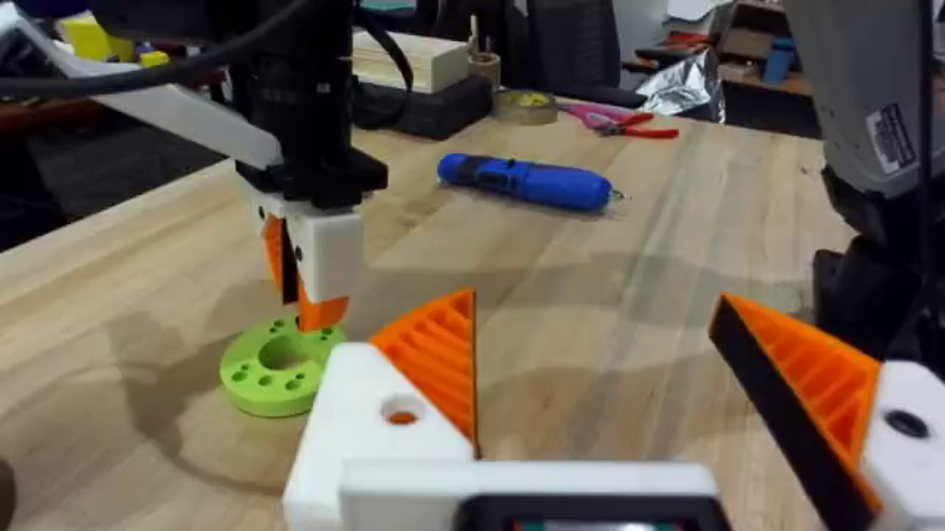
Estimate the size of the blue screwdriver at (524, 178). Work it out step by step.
Real size ~ 22.1 cm
Edge pixels: (440, 163), (620, 197)
Size in the image = sqrt((620 - 440)**2 + (197 - 163)**2) = 183 px
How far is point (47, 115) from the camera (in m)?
1.177
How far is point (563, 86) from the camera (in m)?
1.510
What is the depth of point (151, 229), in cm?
55.9
